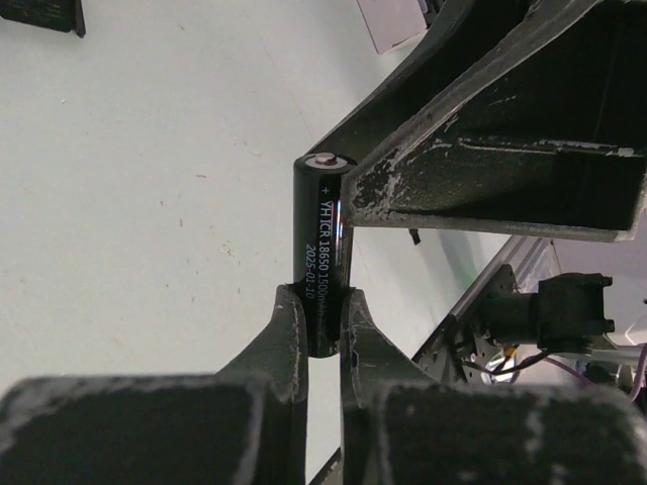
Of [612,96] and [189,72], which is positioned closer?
[612,96]

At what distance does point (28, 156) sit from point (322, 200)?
0.20 m

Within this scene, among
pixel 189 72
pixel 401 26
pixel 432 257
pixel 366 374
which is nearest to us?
pixel 366 374

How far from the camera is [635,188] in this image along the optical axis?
0.11m

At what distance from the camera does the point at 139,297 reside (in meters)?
0.26

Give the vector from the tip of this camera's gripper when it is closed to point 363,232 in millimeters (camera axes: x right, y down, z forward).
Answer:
(36, -28, 268)

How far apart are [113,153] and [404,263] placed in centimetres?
29.7

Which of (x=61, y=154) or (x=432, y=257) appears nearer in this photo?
(x=61, y=154)

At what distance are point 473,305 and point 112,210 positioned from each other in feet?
1.38

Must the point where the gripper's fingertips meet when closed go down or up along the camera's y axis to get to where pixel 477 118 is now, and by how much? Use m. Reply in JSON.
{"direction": "up", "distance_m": 0.052}

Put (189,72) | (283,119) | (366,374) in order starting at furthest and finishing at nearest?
(283,119) > (189,72) > (366,374)

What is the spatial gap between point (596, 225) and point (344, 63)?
361 mm

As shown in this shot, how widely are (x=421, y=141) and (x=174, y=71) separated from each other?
244mm

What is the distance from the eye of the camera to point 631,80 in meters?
0.11

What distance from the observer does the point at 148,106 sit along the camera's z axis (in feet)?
0.93

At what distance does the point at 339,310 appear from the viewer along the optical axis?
116 mm

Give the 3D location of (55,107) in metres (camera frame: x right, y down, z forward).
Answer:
(-0.150, -0.075, 0.244)

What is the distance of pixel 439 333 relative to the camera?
18.90 inches

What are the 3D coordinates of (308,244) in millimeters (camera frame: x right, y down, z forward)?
(-4, 0, 122)

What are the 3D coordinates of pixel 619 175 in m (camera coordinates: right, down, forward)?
(0.081, -0.018, 0.117)

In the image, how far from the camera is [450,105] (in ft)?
0.36

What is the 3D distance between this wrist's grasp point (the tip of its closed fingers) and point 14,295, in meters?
0.17

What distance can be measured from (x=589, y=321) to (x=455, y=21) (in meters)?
0.40

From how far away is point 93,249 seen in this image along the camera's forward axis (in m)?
0.25

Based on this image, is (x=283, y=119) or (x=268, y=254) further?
(x=283, y=119)

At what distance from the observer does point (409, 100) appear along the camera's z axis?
141 millimetres

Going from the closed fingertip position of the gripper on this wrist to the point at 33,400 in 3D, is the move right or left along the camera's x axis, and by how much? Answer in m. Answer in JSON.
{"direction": "left", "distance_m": 0.024}
